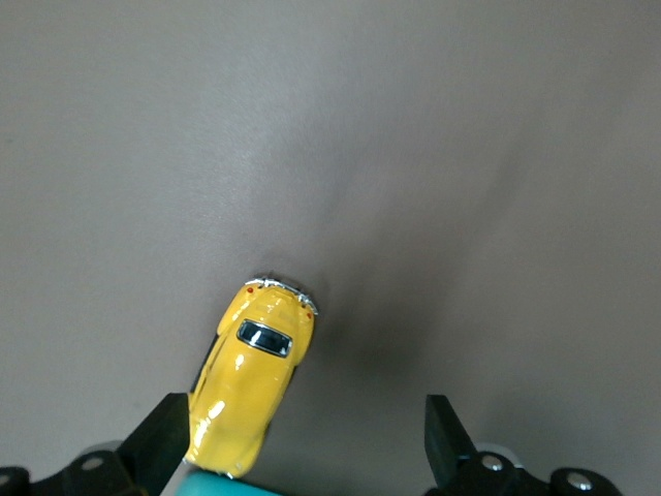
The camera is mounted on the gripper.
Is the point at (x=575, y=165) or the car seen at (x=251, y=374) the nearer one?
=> The car seen at (x=251, y=374).
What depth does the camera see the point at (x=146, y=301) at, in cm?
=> 20.9 centimetres.
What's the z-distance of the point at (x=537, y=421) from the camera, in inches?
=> 9.4 inches.
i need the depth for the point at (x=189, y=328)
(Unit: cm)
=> 21.3 centimetres.
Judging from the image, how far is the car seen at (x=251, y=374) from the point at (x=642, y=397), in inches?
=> 9.3 inches.
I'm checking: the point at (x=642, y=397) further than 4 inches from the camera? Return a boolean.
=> True
